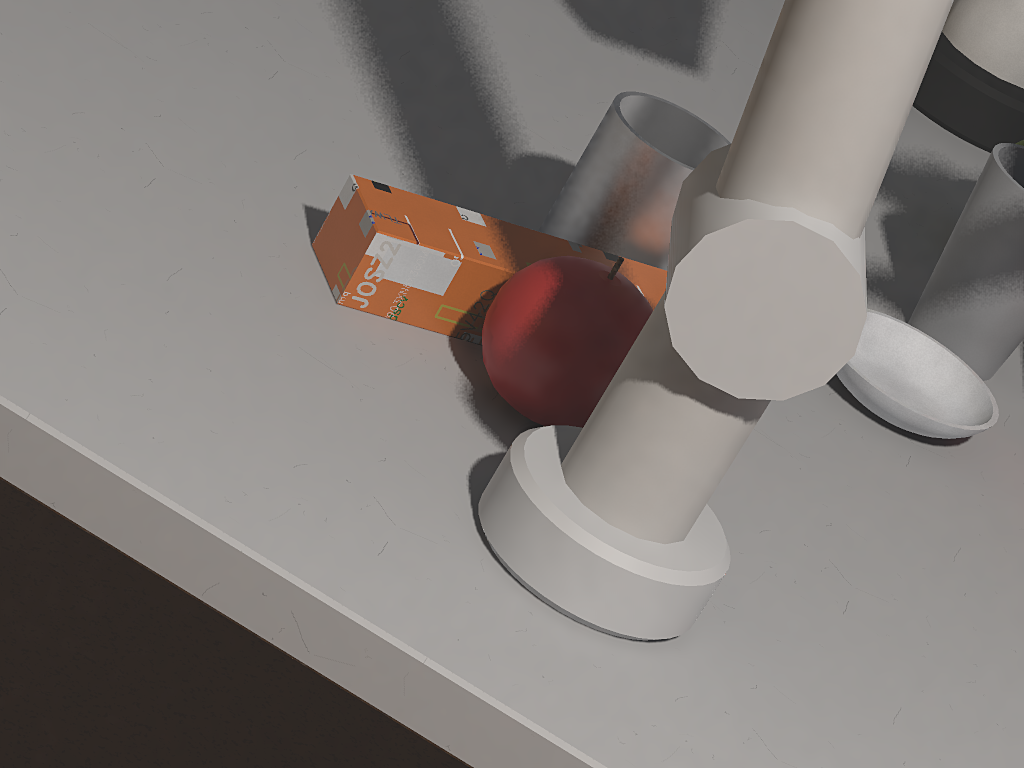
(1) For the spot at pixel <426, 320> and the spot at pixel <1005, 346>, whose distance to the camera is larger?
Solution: the spot at pixel <1005, 346>
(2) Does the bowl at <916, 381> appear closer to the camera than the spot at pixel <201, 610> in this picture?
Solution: yes
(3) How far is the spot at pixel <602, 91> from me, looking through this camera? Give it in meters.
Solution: approximately 1.93m
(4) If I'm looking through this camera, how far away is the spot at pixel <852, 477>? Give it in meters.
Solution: approximately 1.69m
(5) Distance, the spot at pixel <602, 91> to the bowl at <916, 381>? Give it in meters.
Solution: approximately 0.24m
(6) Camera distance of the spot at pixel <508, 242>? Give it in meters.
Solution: approximately 1.62m
